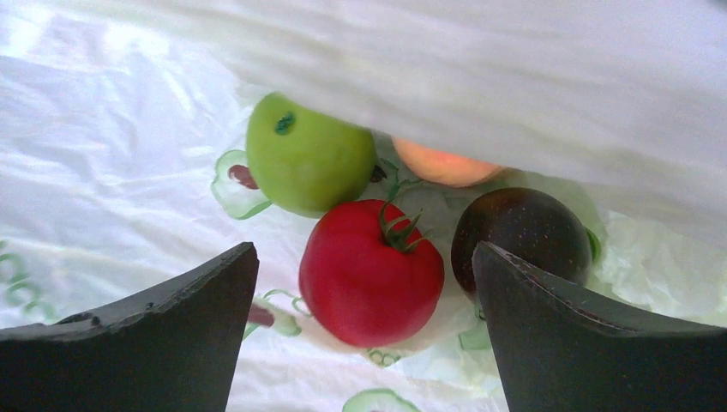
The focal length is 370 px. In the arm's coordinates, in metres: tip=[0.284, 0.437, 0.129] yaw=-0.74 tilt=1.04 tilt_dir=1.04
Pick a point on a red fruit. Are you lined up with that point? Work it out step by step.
Red fruit: at (369, 275)
Spot straight below the gripper: (390, 250)
Error right in the picture: about -0.008 m
Error up in the picture: about -0.012 m
Picture right, in the arm's axes = (cos(yaw), sin(yaw)) = (cos(-0.74), sin(-0.74)) = (0.738, -0.674)
Picture up, in the arm's axes = (-sin(yaw), cos(yaw)) = (0.674, 0.738)
Move = error right * picture right + error up * picture up = -0.008 * (0.738, -0.674) + (-0.012) * (0.674, 0.738) = (-0.014, -0.003) m
Goal = tip + move = (0.284, 0.437) + (-0.014, -0.003) = (0.270, 0.434) m
Distance to move = sqrt((-0.014)^2 + (-0.003)^2) = 0.014 m
Lined up (within 0.02 m)? 0.014 < 0.02, so yes
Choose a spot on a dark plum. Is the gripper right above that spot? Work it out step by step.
Dark plum: at (523, 233)
Spot straight below the gripper: (390, 250)
Error right in the picture: about 0.062 m
Error up in the picture: about 0.008 m
Picture right, in the arm's axes = (cos(yaw), sin(yaw)) = (cos(-0.74), sin(-0.74)) = (0.738, -0.674)
Picture up, in the arm's axes = (-sin(yaw), cos(yaw)) = (0.674, 0.738)
Move = error right * picture right + error up * picture up = 0.062 * (0.738, -0.674) + 0.008 * (0.674, 0.738) = (0.051, -0.036) m
Goal = tip + move = (0.284, 0.437) + (0.051, -0.036) = (0.335, 0.401) m
Distance to move = sqrt(0.051^2 + (-0.036)^2) = 0.062 m
Lined up (within 0.02 m)? 0.062 >= 0.02, so no
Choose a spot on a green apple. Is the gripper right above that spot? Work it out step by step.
Green apple: at (309, 154)
Spot straight below the gripper: (390, 250)
Error right in the picture: about -0.043 m
Error up in the picture: about 0.052 m
Picture right, in the arm's axes = (cos(yaw), sin(yaw)) = (cos(-0.74), sin(-0.74)) = (0.738, -0.674)
Picture up, in the arm's axes = (-sin(yaw), cos(yaw)) = (0.674, 0.738)
Move = error right * picture right + error up * picture up = -0.043 * (0.738, -0.674) + 0.052 * (0.674, 0.738) = (0.003, 0.067) m
Goal = tip + move = (0.284, 0.437) + (0.003, 0.067) = (0.287, 0.504) m
Distance to move = sqrt(0.003^2 + 0.067^2) = 0.067 m
Lined up (within 0.02 m)? 0.067 >= 0.02, so no
